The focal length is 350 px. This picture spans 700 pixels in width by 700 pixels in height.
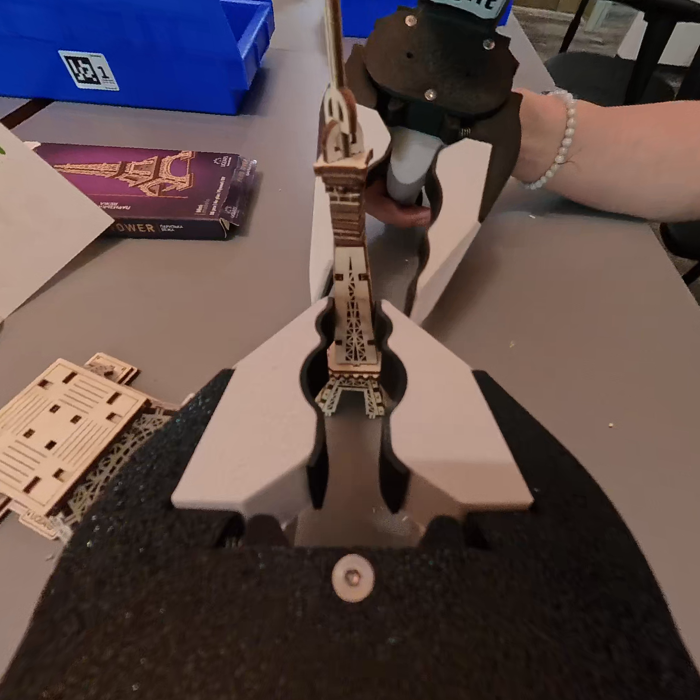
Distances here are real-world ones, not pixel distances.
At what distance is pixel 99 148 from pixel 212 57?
13.6cm

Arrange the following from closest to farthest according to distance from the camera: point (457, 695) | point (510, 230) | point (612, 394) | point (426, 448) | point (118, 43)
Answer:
1. point (457, 695)
2. point (426, 448)
3. point (612, 394)
4. point (510, 230)
5. point (118, 43)

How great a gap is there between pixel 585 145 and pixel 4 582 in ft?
1.35

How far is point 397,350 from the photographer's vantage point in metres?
0.10

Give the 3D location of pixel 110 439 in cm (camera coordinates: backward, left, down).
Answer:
(-13.2, 8.9, 3.3)

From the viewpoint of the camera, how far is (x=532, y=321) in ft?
0.75

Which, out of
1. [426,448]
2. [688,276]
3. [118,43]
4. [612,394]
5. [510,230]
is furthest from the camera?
[688,276]

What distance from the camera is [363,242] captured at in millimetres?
115

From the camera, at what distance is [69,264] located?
23.0cm

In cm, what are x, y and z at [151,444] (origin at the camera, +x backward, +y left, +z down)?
(-7.5, 4.2, 2.0)

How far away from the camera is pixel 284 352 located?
0.10 metres

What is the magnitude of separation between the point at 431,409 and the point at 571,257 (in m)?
0.26

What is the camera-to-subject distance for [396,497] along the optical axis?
7.6 cm

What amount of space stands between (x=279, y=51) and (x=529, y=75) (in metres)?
0.37

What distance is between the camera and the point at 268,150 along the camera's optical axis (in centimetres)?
32.7

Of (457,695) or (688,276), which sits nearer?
(457,695)

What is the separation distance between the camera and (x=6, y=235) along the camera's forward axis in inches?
7.91

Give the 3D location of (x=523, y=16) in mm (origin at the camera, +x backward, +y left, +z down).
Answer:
(-3574, -1864, -3577)

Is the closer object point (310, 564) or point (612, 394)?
point (310, 564)

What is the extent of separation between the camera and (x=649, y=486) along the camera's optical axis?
6.74 inches

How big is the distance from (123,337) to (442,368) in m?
0.19

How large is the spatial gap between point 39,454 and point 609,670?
167 millimetres
